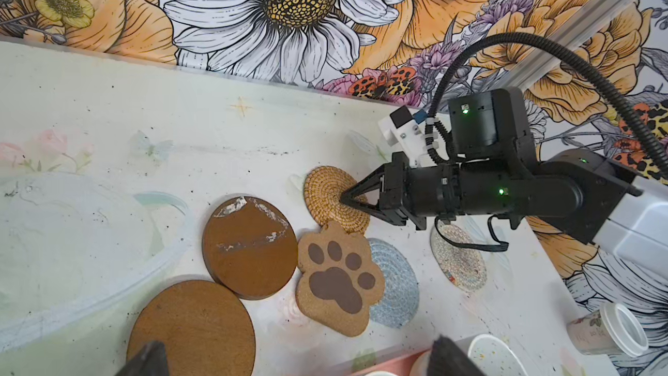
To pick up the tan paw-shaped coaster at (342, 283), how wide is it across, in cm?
11.4 centimetres
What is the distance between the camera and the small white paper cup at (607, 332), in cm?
52.4 centimetres
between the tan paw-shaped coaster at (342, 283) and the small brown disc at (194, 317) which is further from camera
the tan paw-shaped coaster
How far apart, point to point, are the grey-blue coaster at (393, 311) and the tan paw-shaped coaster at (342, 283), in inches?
3.2 inches
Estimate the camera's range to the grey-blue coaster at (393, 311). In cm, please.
43.9 centimetres
